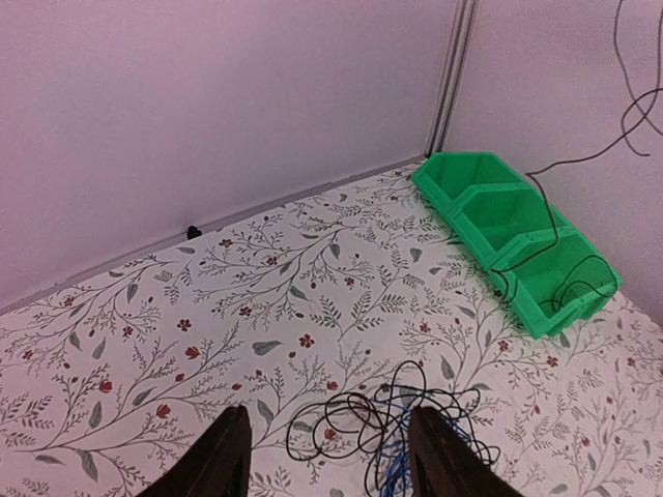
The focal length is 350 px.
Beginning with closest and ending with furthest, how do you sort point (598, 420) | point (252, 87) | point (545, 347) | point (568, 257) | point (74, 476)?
point (74, 476) → point (598, 420) → point (545, 347) → point (252, 87) → point (568, 257)

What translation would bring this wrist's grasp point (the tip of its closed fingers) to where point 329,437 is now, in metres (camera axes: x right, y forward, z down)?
(0.001, 0.205, 0.130)

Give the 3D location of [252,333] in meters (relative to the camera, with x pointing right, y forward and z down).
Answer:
(-0.085, 0.379, 0.100)

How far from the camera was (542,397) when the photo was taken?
1.103ft

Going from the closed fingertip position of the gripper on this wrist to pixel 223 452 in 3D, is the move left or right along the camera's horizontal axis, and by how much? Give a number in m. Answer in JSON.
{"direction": "left", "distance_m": 0.026}

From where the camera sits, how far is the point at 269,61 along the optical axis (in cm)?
43.7

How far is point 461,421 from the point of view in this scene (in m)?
0.316

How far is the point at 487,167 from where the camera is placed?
0.630 meters

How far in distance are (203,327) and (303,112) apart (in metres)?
0.352

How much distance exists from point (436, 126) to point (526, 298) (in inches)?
19.19

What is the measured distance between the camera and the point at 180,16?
32.6 cm

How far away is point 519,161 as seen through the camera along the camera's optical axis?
0.638 meters

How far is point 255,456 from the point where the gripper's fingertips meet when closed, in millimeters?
241

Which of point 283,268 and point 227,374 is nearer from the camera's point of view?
point 227,374

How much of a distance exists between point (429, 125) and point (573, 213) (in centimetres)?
36.9

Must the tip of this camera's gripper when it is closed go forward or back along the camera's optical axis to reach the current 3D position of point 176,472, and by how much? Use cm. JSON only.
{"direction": "back", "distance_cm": 3.5}

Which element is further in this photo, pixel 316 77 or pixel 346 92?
pixel 346 92

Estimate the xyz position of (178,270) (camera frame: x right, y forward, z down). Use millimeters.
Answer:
(-198, 438, 35)

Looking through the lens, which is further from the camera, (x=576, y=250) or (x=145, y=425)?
(x=576, y=250)

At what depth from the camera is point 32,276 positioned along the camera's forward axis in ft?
1.237

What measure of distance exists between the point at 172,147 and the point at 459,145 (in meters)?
0.605

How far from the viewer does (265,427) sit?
0.301 meters

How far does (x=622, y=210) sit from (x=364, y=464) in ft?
1.975

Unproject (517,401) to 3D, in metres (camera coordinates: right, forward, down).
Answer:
(0.213, 0.333, 0.177)

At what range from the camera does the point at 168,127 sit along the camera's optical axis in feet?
1.330

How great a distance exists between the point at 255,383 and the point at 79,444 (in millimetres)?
199

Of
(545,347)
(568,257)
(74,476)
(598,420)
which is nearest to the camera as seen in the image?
(74,476)
